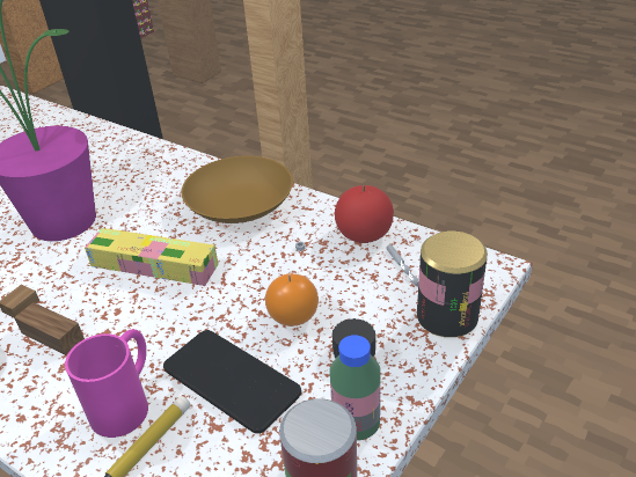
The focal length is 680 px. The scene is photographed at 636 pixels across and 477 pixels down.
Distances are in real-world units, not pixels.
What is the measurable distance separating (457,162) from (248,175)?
64.69 inches

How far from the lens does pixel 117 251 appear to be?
3.016ft

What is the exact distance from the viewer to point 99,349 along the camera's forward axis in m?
0.725

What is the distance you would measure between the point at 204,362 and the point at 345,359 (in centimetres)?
21.6

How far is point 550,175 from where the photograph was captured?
2.498 meters

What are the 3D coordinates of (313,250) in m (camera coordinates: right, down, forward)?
(-0.007, 0.017, 0.957)

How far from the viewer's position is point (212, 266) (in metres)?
0.924

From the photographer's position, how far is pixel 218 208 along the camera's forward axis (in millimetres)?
1043

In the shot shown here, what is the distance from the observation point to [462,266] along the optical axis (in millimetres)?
747

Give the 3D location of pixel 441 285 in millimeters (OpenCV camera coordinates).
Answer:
(138, 52, 762)

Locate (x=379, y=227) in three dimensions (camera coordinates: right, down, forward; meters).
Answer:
(0.083, -0.015, 0.923)

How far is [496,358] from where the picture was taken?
1.827m

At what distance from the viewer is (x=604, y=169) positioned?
8.229 feet

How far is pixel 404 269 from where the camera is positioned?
907 millimetres
